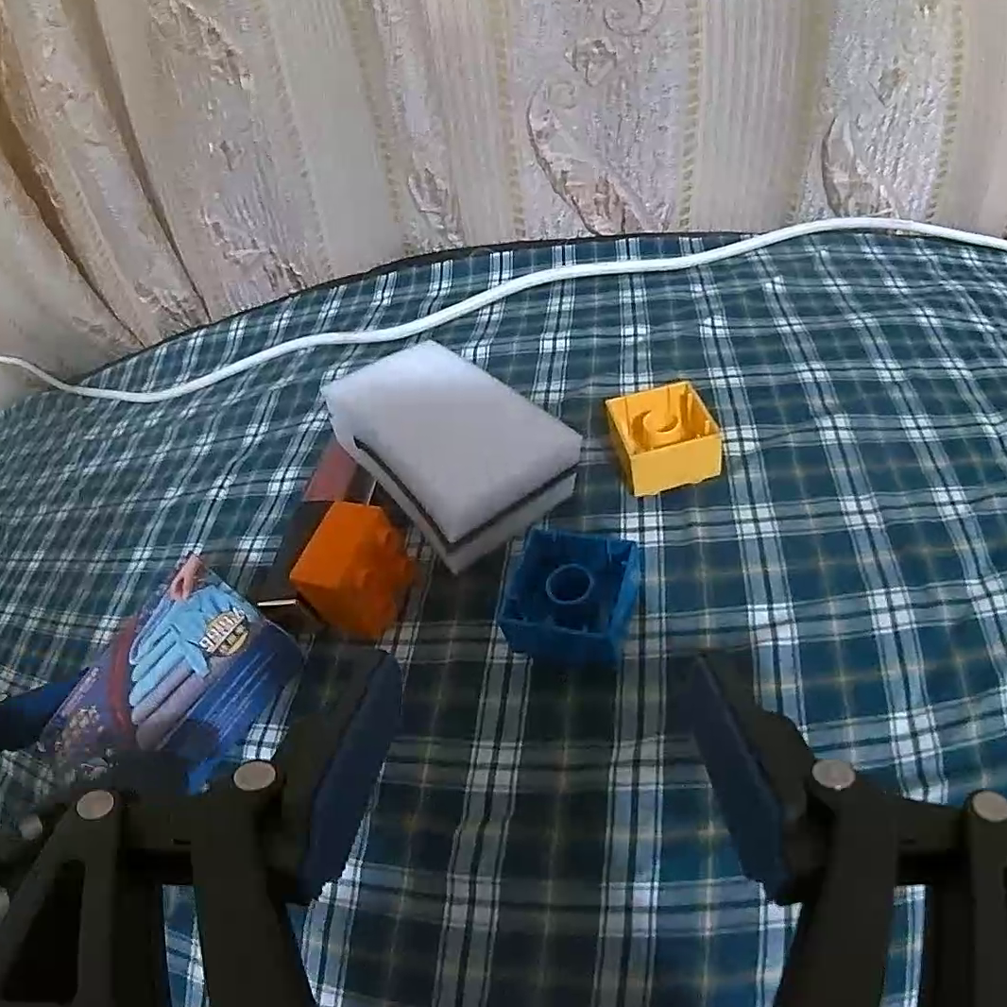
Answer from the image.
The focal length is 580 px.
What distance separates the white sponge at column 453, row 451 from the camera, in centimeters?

17.9 centimeters.

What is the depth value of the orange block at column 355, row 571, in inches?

It's about 6.4 inches away.

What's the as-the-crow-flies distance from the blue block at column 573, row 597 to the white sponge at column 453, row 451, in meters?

0.060 meters

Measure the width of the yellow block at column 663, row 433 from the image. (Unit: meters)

Probably around 0.035 meters.

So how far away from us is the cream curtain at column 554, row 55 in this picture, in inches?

Roughly 9.5 inches from the viewpoint.

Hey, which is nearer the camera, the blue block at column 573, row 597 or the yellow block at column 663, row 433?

The blue block is in front.

